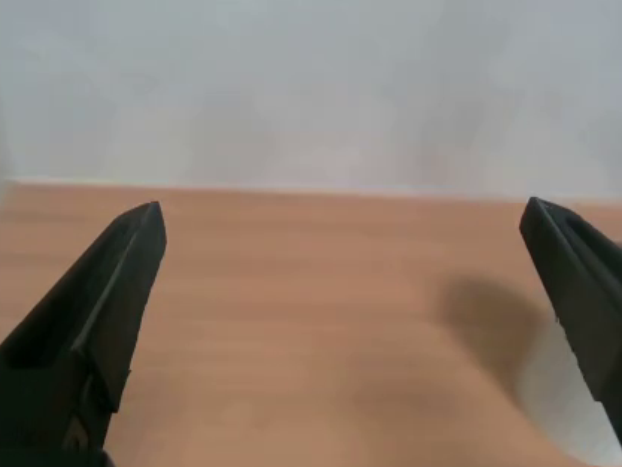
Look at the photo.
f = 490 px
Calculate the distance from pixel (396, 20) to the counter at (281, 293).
47.2 cm

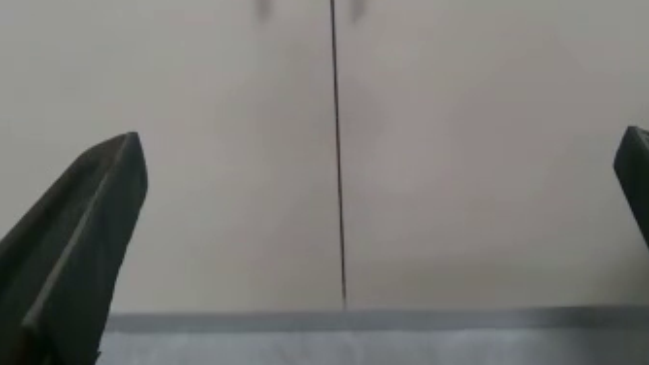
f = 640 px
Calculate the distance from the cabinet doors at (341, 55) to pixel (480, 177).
21.5 cm

